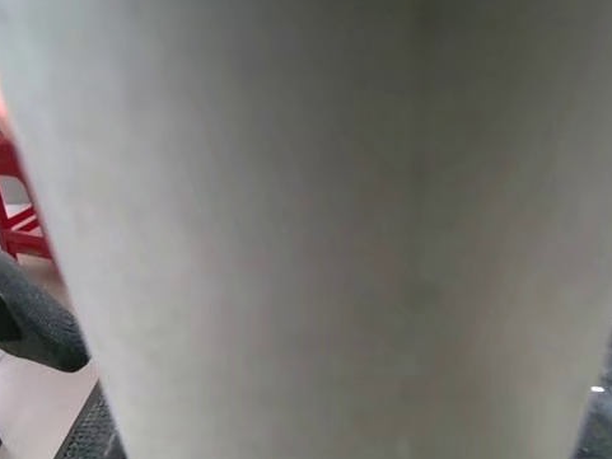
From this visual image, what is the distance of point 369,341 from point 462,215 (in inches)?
0.54

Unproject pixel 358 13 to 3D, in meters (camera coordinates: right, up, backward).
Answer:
(0.003, 0.015, -0.036)

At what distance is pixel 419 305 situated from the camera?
45 millimetres

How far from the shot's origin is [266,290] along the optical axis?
4.4 cm

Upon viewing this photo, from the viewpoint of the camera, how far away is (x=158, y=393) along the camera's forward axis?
0.053 m

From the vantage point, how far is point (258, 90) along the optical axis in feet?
0.126

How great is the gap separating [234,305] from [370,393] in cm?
1.6

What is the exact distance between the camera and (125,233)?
45mm

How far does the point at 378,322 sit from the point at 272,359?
0.011 metres

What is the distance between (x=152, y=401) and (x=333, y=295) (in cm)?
2.5

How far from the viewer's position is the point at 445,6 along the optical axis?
36 millimetres

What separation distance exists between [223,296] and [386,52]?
0.024 m

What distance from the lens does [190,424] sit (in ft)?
0.175

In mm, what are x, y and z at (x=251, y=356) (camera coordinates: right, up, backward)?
(-5, -12, -48)

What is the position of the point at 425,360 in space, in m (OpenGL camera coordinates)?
(0.011, -0.012, -0.047)

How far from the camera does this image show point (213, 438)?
53 millimetres

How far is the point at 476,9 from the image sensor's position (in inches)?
1.44
